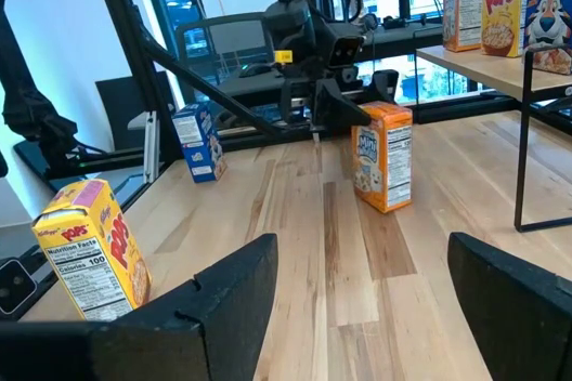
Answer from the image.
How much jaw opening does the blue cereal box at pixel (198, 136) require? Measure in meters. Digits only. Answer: 0.064
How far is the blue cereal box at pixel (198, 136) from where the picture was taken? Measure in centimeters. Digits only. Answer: 57.5
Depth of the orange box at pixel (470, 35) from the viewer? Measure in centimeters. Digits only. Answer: 54.3
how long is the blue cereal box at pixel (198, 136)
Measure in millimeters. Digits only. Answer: 129
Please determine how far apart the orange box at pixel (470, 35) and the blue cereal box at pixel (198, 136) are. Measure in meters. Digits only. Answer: 0.461
